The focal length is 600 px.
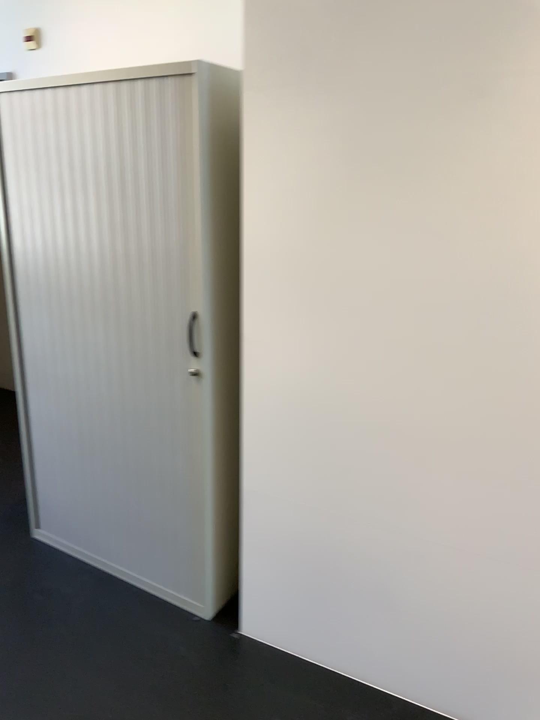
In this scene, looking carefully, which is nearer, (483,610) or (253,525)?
(483,610)

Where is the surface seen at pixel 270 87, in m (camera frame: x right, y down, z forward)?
(0.00, -0.73, 1.65)

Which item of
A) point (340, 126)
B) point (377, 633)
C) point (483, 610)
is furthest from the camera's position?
point (377, 633)

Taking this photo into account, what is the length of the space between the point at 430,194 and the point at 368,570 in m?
1.13

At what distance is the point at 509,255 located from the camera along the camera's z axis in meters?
1.45

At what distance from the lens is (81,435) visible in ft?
7.87

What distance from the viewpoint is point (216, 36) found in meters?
2.24

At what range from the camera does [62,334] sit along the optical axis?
2318mm

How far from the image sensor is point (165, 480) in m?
2.19

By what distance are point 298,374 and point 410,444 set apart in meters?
0.39

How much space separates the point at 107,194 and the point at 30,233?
451 mm

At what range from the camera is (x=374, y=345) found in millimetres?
1678

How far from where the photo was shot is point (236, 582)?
2316 millimetres

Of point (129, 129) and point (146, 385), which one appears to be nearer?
point (129, 129)

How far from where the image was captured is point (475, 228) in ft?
4.83

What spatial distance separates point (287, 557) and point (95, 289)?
1.15 meters

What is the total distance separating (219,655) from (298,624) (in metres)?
0.29

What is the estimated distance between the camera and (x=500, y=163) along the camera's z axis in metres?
1.41

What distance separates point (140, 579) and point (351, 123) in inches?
72.9

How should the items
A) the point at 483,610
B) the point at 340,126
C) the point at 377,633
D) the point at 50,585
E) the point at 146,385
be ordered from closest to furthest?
the point at 340,126, the point at 483,610, the point at 377,633, the point at 146,385, the point at 50,585

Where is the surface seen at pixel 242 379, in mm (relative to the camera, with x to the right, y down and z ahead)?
(-87, 89, 1934)

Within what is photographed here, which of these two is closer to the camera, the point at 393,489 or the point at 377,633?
the point at 393,489

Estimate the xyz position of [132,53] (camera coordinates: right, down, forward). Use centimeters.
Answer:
(-54, -119, 239)
